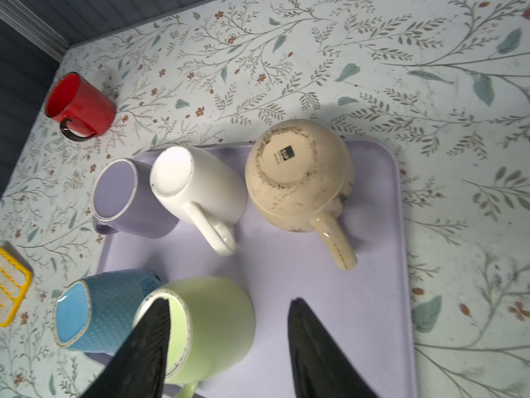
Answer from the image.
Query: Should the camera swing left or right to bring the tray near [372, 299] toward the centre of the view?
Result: Right
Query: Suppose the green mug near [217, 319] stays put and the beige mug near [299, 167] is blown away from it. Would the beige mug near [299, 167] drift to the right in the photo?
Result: Yes
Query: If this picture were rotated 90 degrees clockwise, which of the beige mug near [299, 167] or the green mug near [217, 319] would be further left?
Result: The green mug
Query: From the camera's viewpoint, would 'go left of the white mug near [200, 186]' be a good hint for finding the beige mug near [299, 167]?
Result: No
